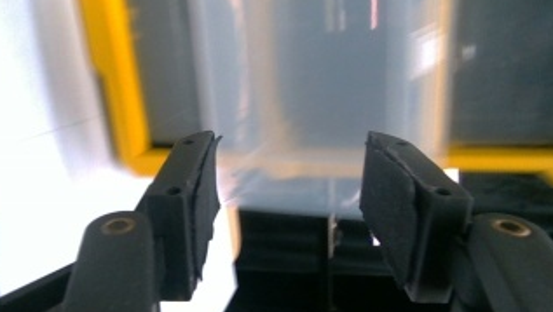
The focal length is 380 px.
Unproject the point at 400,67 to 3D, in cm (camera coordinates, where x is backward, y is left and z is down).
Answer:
(-21.0, -6.7, -4.9)

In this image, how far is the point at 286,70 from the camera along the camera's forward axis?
225 millimetres

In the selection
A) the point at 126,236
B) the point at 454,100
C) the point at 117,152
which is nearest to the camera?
the point at 126,236

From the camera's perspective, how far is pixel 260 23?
219 millimetres

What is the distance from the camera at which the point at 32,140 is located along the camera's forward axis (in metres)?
0.20

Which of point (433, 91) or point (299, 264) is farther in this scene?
point (299, 264)

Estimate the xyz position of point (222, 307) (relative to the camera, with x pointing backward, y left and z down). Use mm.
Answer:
(-482, 69, 194)

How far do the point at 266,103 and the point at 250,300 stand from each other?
121.3 centimetres

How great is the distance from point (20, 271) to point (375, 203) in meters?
0.19

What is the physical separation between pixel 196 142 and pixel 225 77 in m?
0.14

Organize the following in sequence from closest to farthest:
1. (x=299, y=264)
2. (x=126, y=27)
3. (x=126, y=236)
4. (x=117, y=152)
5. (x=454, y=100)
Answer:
(x=126, y=236), (x=454, y=100), (x=126, y=27), (x=117, y=152), (x=299, y=264)

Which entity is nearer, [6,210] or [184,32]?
[6,210]

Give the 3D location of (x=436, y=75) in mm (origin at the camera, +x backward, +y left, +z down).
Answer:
(-207, -86, -43)

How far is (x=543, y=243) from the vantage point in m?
0.07

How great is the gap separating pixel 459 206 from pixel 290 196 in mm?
171

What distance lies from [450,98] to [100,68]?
214mm

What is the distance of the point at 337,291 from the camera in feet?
4.22

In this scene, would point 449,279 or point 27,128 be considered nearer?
point 449,279

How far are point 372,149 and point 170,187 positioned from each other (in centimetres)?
5.3

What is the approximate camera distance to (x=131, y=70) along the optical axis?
0.798 ft

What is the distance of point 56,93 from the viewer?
0.21m

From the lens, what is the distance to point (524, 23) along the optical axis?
19.9 centimetres

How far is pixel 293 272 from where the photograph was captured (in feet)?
4.27
